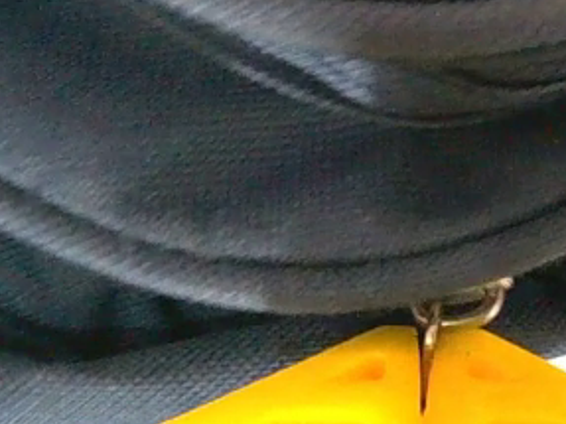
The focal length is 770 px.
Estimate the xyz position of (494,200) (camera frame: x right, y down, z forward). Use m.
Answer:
(0.024, -0.001, 0.085)

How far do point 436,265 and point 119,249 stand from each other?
34mm

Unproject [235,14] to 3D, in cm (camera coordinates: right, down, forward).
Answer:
(-0.4, -1.7, 6.7)

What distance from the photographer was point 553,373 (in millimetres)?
77

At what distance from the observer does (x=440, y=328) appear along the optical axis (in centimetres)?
8.9

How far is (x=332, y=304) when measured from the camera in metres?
0.09

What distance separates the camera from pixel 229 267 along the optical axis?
0.09m

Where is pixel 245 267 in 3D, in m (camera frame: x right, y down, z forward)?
(-0.004, 0.006, 0.086)

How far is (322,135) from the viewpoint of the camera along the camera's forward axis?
8.5 cm

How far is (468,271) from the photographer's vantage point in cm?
8.5

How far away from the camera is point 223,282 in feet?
0.28

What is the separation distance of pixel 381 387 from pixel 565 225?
2.8 cm

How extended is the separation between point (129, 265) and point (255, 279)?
0.043 feet

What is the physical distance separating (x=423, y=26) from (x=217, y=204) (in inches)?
1.20

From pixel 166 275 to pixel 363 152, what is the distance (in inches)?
0.96

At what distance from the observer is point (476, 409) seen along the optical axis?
72 millimetres

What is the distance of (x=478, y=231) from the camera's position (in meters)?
0.09
